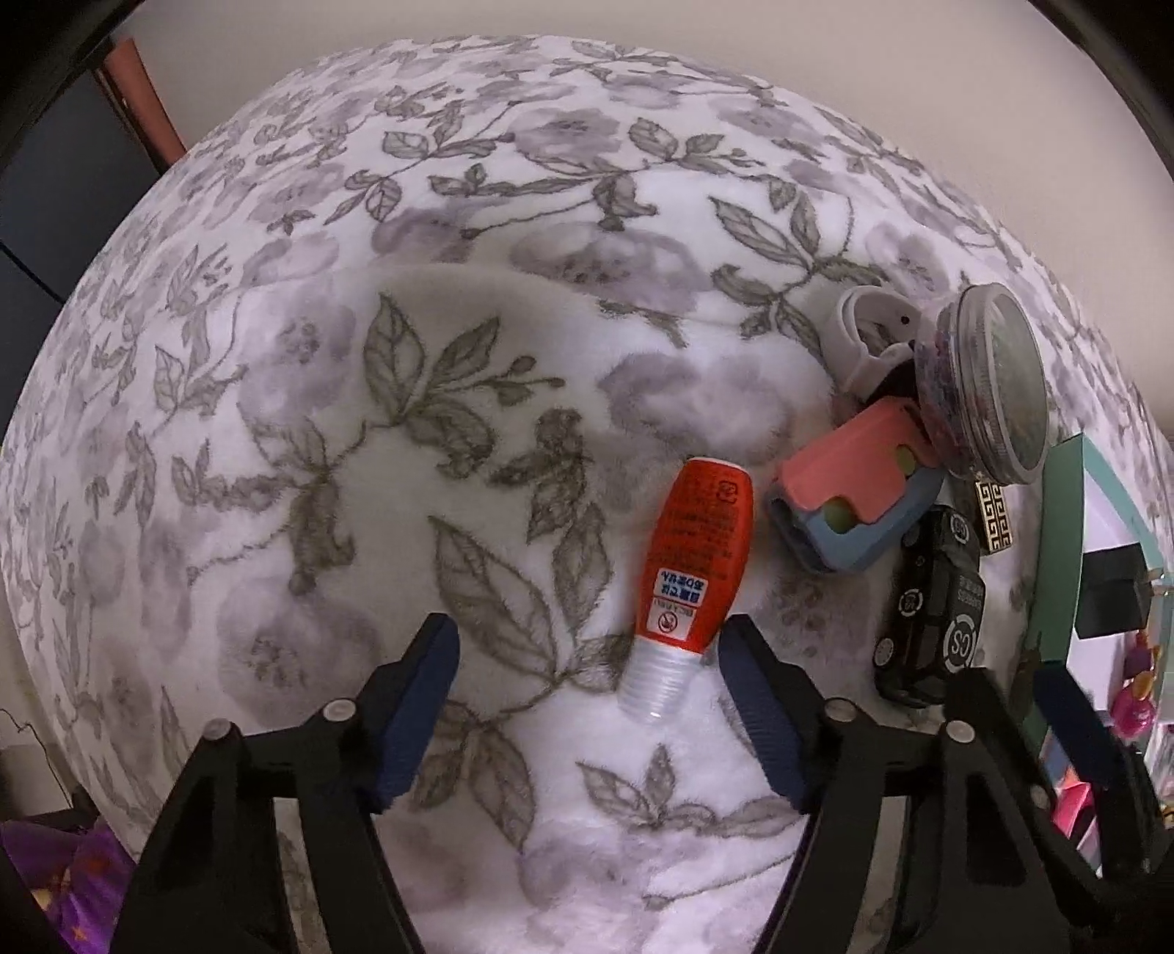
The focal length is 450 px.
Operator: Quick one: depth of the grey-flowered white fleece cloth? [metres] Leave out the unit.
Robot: 0.15
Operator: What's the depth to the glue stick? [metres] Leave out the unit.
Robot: 0.12
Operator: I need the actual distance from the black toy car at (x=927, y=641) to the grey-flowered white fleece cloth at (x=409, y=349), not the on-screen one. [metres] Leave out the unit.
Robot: 0.20
